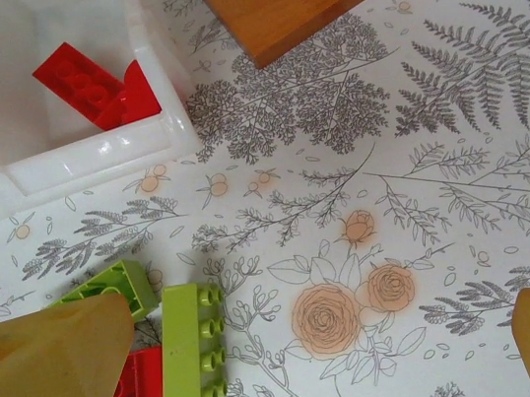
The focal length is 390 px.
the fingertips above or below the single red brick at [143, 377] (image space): Above.
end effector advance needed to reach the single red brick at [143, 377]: 65 millimeters.
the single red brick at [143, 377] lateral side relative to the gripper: Left.
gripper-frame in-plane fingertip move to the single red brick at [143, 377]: 93 millimeters left, 114 millimeters down.
